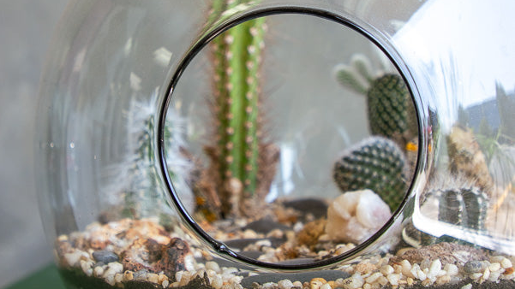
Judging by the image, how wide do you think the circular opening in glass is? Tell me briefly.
The true width of the circular opening in glass is 8.8 cm.
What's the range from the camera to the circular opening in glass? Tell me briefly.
The circular opening in glass sits 41.2 cm from the camera.
